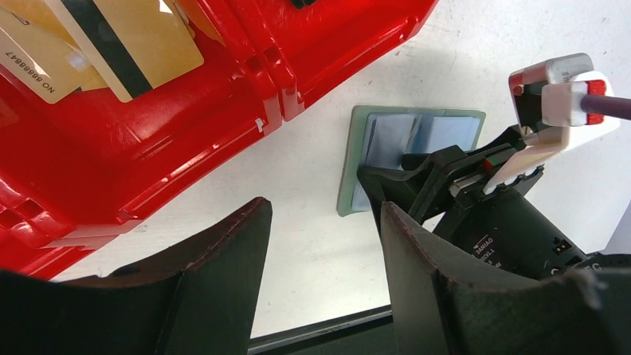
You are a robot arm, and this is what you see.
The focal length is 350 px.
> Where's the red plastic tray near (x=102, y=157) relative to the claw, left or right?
left
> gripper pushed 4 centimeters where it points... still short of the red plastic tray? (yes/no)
yes
